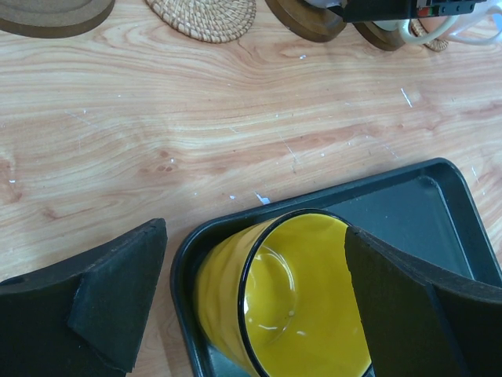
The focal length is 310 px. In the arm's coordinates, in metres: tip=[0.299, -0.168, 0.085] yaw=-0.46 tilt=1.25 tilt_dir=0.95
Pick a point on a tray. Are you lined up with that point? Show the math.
Tray: at (417, 207)
Going straight down, the gripper lands at: (254, 229)
Error right in the picture ~ 0.233 m
Error up in the picture ~ 0.065 m
Picture right, in the arm's axes = (cos(yaw), sin(yaw)) = (cos(-0.46), sin(-0.46)) = (0.896, -0.444)
Picture up, in the arm's axes = (-sin(yaw), cos(yaw)) = (0.444, 0.896)
Move = error right * picture right + error up * picture up = 0.233 * (0.896, -0.444) + 0.065 * (0.444, 0.896) = (0.238, -0.045) m
Target = tip + move = (0.299, -0.168) + (0.238, -0.045) = (0.537, -0.213) m
Distance to move = sqrt(0.238**2 + (-0.045)**2) = 0.242 m
Lined up (within 0.02 m)? 0.242 >= 0.02, so no
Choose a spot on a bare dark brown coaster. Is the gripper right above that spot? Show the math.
Bare dark brown coaster: at (39, 19)
Going straight down, the gripper lands at: (254, 229)
Error right in the picture ~ -0.126 m
Error up in the picture ~ 0.128 m
Picture right, in the arm's axes = (cos(yaw), sin(yaw)) = (cos(-0.46), sin(-0.46)) = (0.896, -0.444)
Picture up, in the arm's axes = (-sin(yaw), cos(yaw)) = (0.444, 0.896)
Move = error right * picture right + error up * picture up = -0.126 * (0.896, -0.444) + 0.128 * (0.444, 0.896) = (-0.056, 0.171) m
Target = tip + move = (0.299, -0.168) + (-0.056, 0.171) = (0.243, 0.003) m
Distance to move = sqrt((-0.056)**2 + 0.171**2) = 0.180 m
Lined up (within 0.02 m)? 0.180 >= 0.02, so no
